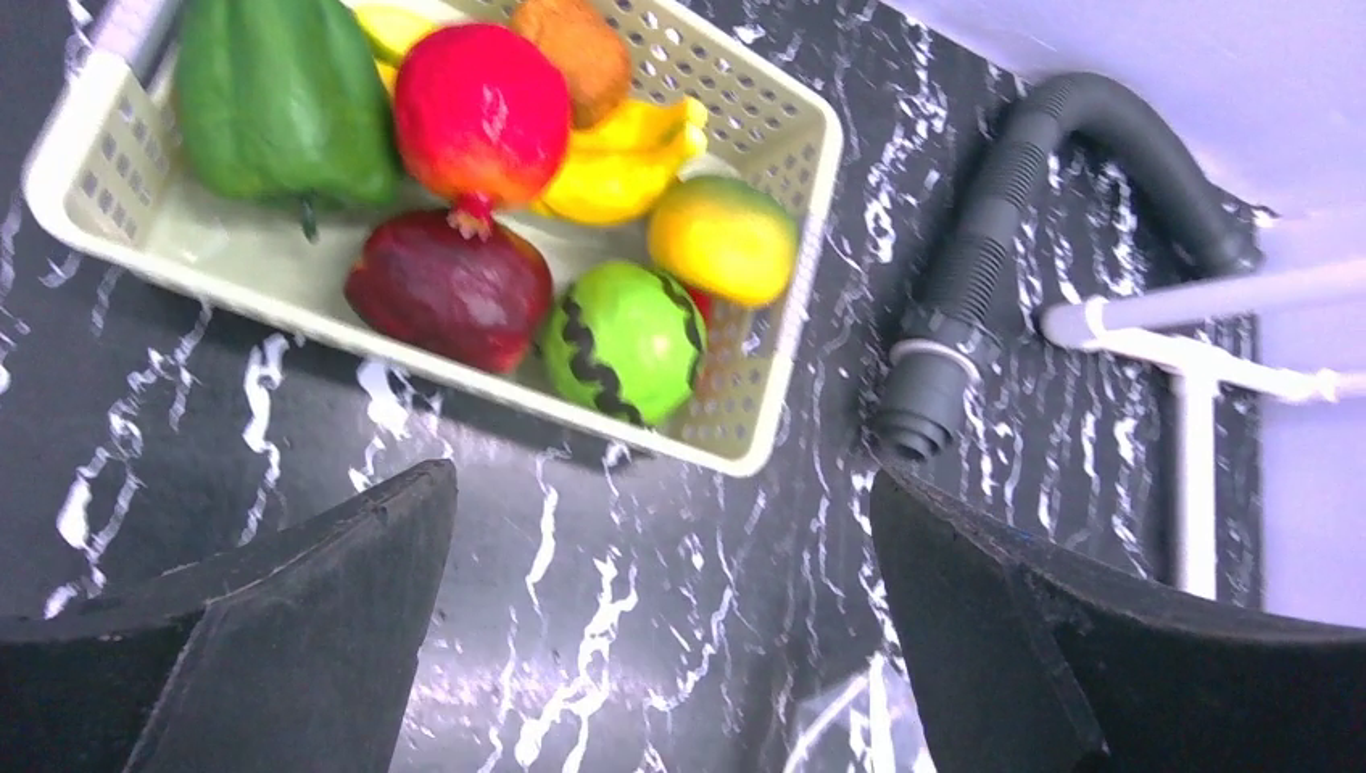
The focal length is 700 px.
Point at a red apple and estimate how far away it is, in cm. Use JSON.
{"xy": [453, 290], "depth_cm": 29.0}
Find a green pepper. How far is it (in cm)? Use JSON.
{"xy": [282, 97], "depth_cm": 25.0}
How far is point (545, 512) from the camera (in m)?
0.371
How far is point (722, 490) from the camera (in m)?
0.421
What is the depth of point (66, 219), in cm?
22.0
